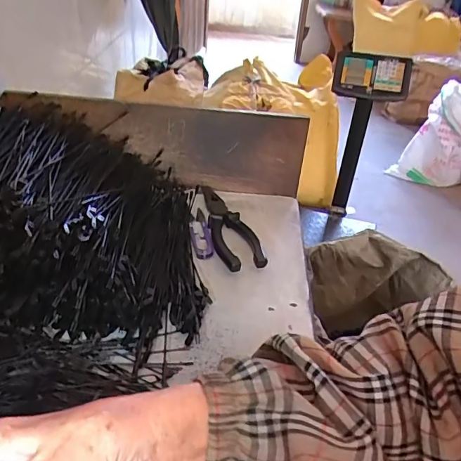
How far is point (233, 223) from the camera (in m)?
0.535
